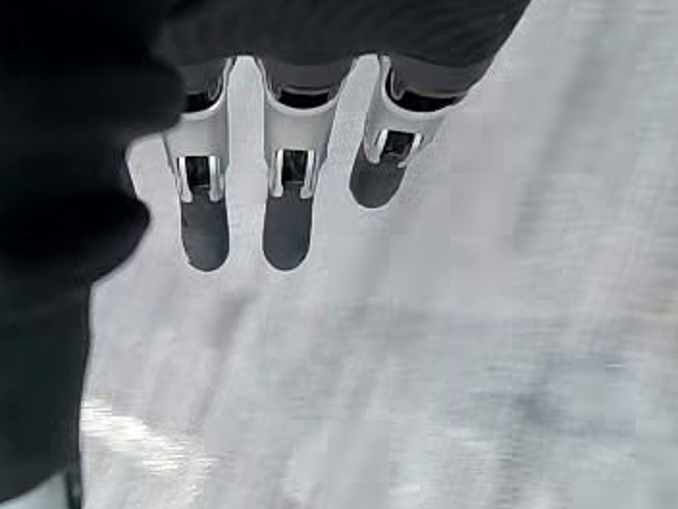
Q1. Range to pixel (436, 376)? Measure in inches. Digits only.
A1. 21.8

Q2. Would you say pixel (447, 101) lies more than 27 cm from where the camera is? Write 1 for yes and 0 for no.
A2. 0

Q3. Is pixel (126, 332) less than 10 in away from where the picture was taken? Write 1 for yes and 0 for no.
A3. 0

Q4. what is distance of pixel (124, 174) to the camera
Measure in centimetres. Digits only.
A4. 6.5

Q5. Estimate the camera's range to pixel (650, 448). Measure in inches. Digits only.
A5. 20.2

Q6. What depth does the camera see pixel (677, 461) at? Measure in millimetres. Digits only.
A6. 509

